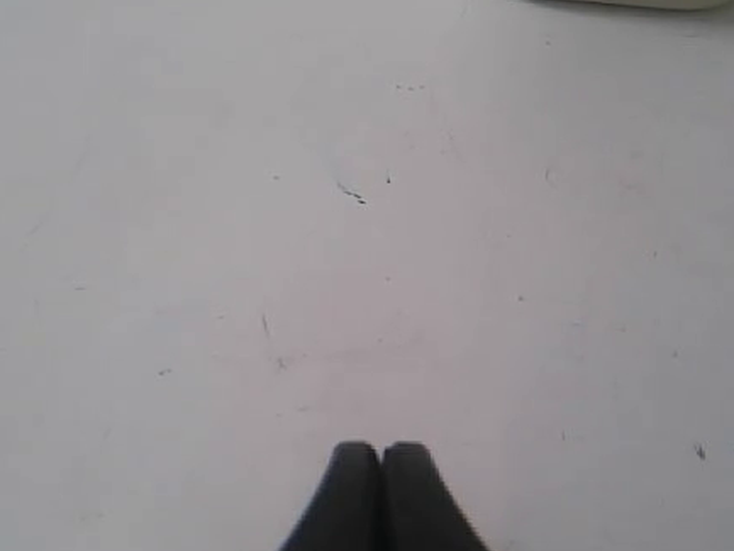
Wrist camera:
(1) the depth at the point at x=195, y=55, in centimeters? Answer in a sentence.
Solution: In this image, the depth of the point at x=195, y=55 is roughly 36.6 cm.
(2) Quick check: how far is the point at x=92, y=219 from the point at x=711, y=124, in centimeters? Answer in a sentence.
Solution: Going straight from the point at x=92, y=219 to the point at x=711, y=124 covers 25.3 cm.
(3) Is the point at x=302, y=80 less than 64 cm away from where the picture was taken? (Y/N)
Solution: Y
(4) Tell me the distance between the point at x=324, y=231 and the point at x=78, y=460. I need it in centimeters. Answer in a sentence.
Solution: The vector from the point at x=324, y=231 to the point at x=78, y=460 has a length of 11.4 cm.
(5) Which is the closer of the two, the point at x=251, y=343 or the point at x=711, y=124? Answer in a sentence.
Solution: The nearer to the camera, of the point at x=251, y=343 and the point at x=711, y=124, is the point at x=251, y=343.
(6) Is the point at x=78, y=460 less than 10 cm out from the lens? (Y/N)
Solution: N
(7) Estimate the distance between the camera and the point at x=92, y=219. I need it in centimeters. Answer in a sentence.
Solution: Relative to the camera, the point at x=92, y=219 sits at a depth of 29.6 cm.
